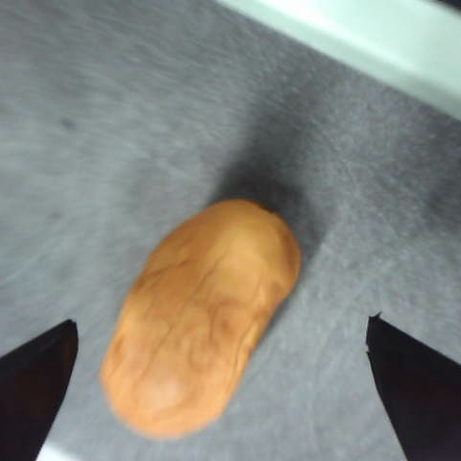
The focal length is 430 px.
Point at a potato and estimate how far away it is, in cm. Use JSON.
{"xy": [206, 293], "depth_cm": 13.7}
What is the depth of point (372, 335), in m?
0.118
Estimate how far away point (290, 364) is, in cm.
18.4
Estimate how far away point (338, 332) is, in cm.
17.8
